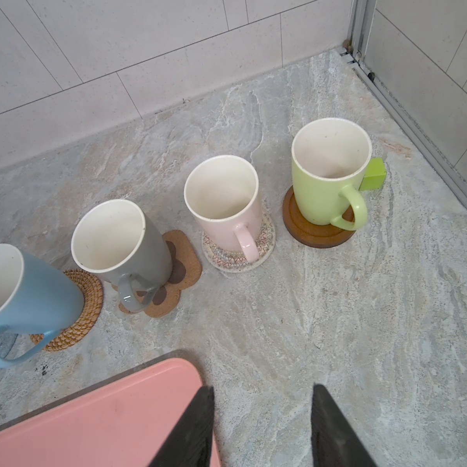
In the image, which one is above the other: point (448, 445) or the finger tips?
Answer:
The finger tips.
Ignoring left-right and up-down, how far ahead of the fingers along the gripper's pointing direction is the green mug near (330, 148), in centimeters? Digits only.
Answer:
27.3
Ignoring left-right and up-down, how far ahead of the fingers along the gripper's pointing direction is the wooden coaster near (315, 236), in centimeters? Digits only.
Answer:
26.0
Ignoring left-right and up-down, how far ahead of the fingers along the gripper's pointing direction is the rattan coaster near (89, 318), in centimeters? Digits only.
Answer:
21.3
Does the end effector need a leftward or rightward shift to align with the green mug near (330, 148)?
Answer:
right
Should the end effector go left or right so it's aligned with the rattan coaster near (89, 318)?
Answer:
left
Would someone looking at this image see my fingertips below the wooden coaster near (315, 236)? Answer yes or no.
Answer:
Yes.
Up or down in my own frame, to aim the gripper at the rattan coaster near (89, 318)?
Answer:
down
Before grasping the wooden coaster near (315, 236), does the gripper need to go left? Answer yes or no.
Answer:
No.
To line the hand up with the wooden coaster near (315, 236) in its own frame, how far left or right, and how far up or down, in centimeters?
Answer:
right: 7.4 and down: 5.7
